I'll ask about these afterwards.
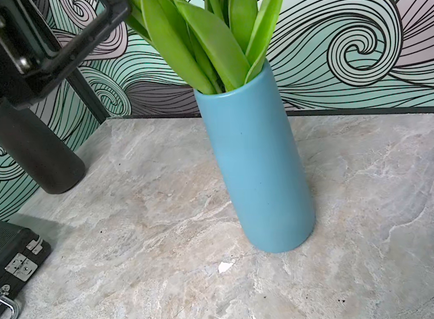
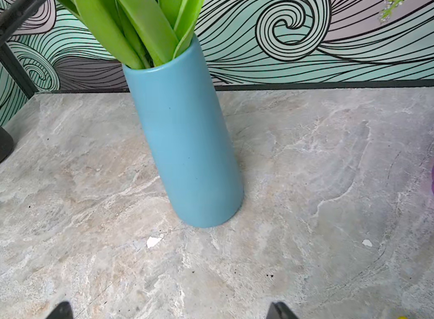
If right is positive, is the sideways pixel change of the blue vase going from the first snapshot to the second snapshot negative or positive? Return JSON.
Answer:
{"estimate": "negative"}
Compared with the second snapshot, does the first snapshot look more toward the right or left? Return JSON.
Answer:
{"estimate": "left"}
